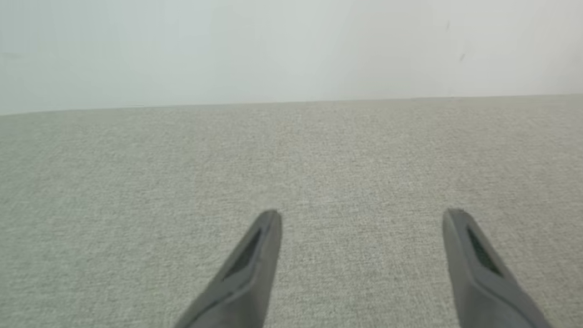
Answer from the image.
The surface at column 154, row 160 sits 27.3 cm from the camera.
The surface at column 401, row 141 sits 28.2 cm from the camera.
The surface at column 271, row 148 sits 27.9 cm from the camera.
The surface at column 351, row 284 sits 17.4 cm from the camera.
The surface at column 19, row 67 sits 48.8 cm from the camera.
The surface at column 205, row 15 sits 46.9 cm from the camera.
